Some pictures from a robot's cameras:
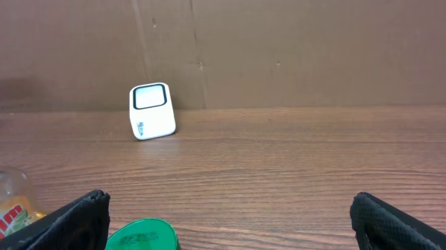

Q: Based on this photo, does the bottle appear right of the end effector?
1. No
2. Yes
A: 1.
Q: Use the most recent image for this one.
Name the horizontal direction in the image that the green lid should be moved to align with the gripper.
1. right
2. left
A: 1.
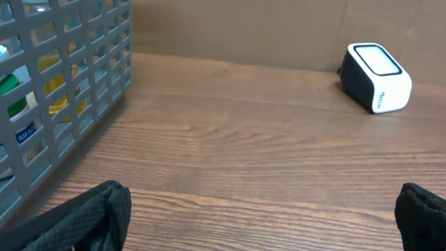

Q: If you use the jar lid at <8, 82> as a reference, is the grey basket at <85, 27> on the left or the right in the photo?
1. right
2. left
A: 1.
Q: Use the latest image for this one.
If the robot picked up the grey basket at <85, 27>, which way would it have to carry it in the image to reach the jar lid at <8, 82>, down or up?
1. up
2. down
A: 2.
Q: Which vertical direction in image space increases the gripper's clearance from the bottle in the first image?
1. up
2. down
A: 1.
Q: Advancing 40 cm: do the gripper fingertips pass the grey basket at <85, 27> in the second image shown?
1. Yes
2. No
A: 1.
